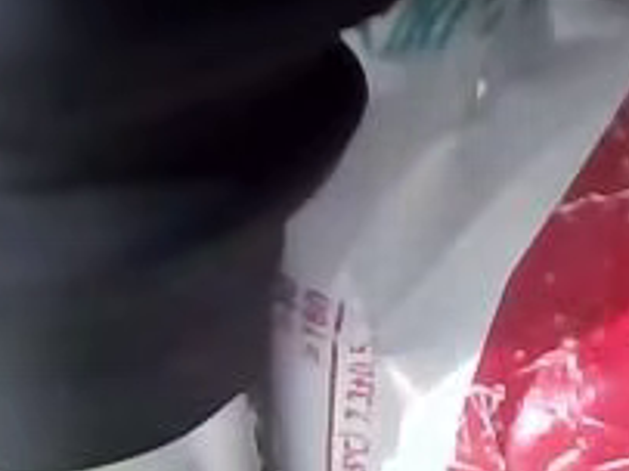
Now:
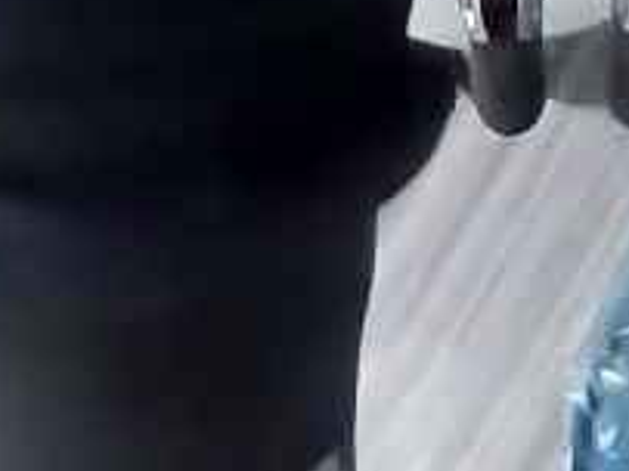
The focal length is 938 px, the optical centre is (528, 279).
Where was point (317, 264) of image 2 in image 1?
on the gripper
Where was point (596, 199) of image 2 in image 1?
hidden
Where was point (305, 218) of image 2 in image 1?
on the gripper
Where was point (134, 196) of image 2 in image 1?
on the gripper
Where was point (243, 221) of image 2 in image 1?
on the gripper
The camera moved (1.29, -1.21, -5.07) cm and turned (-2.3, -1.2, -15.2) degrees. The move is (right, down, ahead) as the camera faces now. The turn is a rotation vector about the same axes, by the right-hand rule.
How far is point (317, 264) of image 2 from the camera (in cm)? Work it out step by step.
In image 1: it moves with the camera, so can't triangulate
Depth ~ 5.6 cm
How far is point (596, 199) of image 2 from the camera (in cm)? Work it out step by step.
In image 1: hidden, so can't triangulate
Depth ~ 81.6 cm
